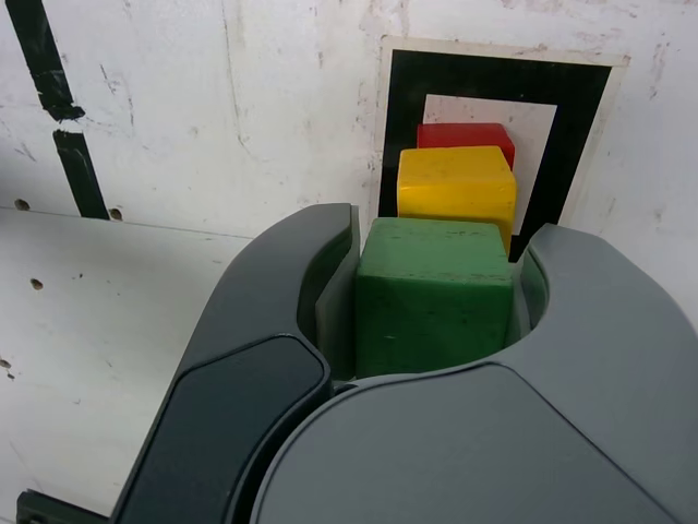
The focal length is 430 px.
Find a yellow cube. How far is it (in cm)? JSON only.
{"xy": [444, 182], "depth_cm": 13.5}
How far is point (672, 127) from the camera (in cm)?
18.8
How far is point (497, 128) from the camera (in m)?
0.19
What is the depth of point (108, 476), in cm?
43.4
